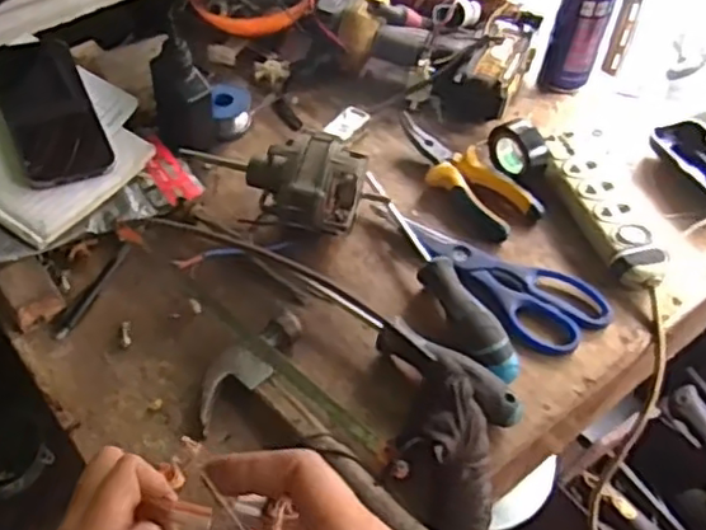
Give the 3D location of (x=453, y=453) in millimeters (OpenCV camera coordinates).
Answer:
(64, 122, 517)

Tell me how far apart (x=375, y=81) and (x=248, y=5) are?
162 mm

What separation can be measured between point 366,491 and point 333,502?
248 mm

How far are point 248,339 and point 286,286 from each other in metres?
0.076

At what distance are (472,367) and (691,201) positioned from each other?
30.2 centimetres

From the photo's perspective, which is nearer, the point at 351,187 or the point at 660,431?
the point at 351,187

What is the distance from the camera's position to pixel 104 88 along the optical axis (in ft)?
2.277

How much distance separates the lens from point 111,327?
0.601 meters

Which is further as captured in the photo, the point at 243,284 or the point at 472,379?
the point at 243,284

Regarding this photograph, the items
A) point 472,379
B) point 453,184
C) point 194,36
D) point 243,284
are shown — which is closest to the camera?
point 472,379

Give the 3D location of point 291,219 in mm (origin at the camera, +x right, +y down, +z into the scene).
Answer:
(-53, -39, 648)

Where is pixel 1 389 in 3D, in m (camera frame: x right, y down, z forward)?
(-0.395, 0.141, 0.822)

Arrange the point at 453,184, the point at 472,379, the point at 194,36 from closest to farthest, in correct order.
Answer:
1. the point at 472,379
2. the point at 453,184
3. the point at 194,36

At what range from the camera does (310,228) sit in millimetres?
655

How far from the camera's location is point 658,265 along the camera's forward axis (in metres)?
0.648

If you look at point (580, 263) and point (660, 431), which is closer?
point (580, 263)

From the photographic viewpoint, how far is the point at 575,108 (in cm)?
80.8

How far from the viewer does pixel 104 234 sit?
661mm

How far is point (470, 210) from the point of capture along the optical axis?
0.701 meters

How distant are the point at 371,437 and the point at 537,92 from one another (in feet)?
1.470

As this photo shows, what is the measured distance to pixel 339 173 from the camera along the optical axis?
0.635m

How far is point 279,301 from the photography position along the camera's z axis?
62.7cm

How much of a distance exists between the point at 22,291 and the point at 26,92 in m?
0.579
